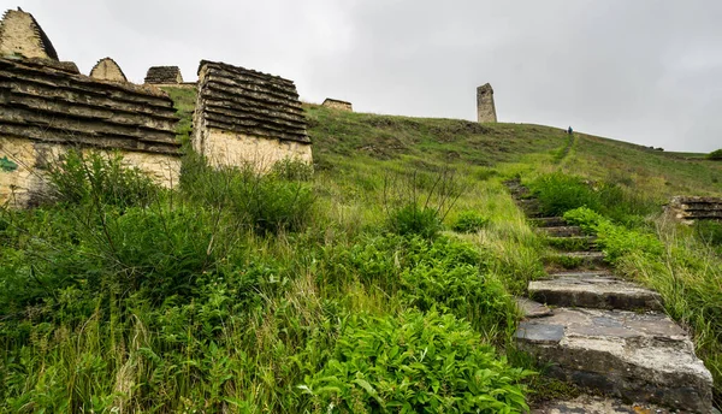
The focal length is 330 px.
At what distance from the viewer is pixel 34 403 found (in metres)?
1.64

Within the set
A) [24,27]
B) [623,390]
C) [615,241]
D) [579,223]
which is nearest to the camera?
[623,390]

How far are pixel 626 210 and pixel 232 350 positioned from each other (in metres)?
8.56

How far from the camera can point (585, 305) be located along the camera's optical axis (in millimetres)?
3312

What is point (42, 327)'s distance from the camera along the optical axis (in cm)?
205

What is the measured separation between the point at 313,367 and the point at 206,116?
6.59 meters

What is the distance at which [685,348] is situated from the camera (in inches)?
90.0

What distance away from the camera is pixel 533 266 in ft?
13.1

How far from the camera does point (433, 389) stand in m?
1.53

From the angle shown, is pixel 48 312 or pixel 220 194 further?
pixel 220 194

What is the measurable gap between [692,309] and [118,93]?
760 centimetres

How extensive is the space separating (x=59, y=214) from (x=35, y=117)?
1902 mm

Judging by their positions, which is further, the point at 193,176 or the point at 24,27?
the point at 24,27

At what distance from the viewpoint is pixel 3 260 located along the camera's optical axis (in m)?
2.68

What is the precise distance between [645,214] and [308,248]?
26.7 ft

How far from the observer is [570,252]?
5.23m

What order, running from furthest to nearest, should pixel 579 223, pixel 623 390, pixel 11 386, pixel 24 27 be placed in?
pixel 24 27, pixel 579 223, pixel 623 390, pixel 11 386

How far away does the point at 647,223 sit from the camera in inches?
249

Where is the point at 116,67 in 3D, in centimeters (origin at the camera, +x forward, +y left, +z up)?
(1645, 1205, 684)

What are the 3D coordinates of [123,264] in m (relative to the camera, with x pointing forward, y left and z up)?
(2.45, 1.74, -0.42)

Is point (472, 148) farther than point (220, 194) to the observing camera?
Yes

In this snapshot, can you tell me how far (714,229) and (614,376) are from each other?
24.3ft

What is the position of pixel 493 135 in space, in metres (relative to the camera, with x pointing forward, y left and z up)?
(25.31, -10.07, 5.42)
